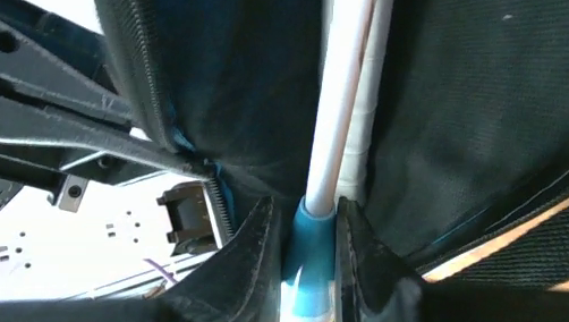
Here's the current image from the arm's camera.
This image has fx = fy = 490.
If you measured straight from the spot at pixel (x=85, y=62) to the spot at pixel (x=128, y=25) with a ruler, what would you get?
114 mm

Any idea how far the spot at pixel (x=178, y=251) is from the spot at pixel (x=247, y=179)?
439 mm

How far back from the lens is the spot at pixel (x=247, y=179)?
170 mm

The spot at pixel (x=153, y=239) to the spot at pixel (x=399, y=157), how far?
395 mm

